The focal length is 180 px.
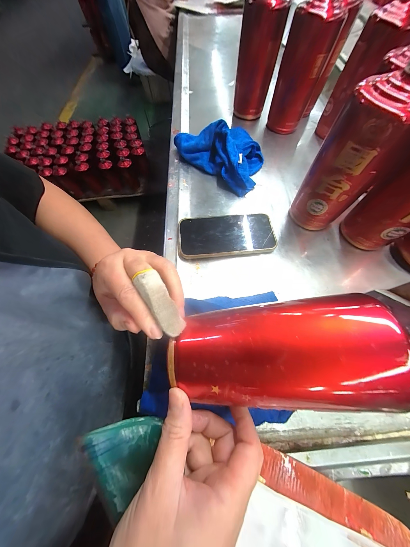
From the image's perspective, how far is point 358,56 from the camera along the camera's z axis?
0.989 ft

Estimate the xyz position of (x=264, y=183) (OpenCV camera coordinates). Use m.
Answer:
(0.123, -0.185, 0.365)

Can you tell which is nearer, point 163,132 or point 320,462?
point 320,462

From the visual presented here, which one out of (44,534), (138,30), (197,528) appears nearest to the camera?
(197,528)

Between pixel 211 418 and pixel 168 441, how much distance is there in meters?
0.050

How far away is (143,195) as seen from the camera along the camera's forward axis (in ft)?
3.938

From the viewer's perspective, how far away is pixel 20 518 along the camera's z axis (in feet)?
0.400

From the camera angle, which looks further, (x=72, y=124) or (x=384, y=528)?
(x=72, y=124)

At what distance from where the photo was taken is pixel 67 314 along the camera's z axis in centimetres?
17.0

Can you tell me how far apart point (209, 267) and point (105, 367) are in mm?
187

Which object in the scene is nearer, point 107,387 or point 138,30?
point 107,387

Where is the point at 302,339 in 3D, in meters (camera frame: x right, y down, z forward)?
(0.078, 0.053, 0.141)

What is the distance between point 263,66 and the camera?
1.286 ft

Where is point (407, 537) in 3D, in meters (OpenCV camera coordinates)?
(0.183, 0.238, 0.160)

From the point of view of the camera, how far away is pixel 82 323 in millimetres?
175

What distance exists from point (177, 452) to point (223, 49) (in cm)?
143.9

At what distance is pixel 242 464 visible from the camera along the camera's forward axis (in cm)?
12.7

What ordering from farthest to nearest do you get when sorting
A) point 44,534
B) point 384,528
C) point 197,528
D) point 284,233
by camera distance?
point 284,233
point 384,528
point 44,534
point 197,528

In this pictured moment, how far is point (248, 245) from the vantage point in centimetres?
28.7

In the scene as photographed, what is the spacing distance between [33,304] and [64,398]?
8.7cm

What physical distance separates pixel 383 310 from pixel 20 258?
289mm

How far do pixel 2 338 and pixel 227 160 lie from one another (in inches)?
15.11

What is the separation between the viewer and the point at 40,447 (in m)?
0.137
